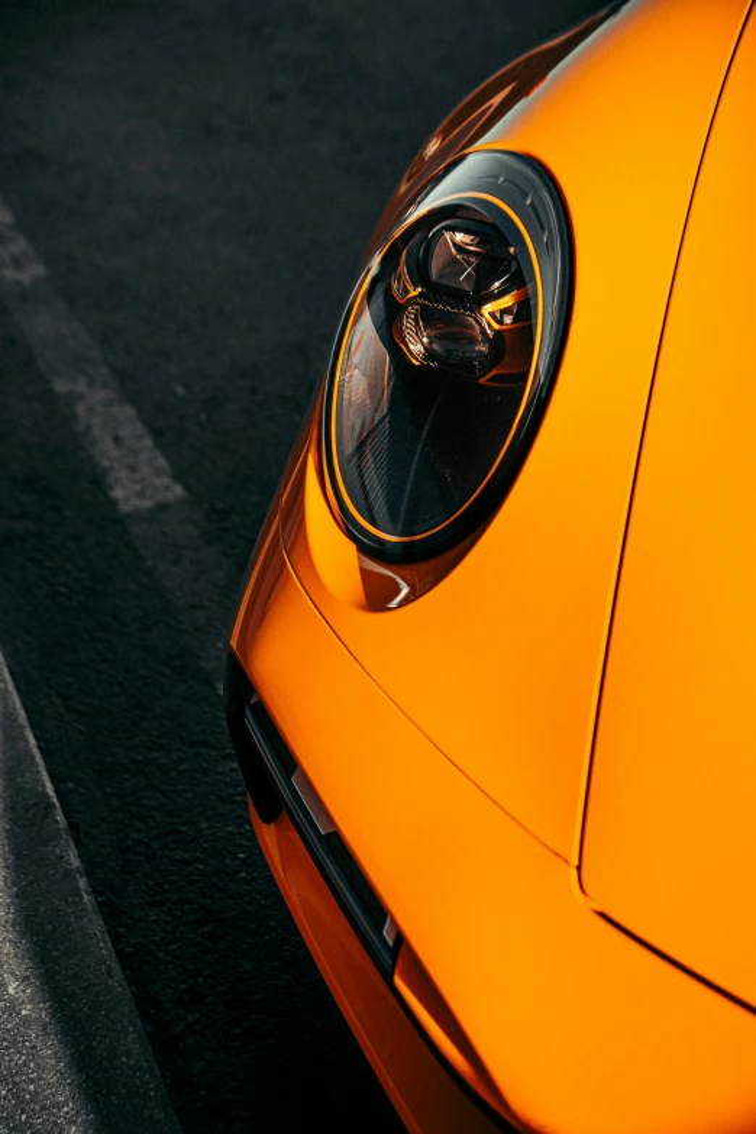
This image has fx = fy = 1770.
1. Depth of the black vent slot from the viewer? No need to be exact.
Around 1.4 m.
2. Judging from the image, how far is the black headlight surround located at 553,274 from the black vent slot located at 306,814? No need to be exact.
Straight line: 0.5 m.
3. Distance between the point at 520,174 and the point at 465,270 please
No need to be exact.
Looks like 0.1 m.
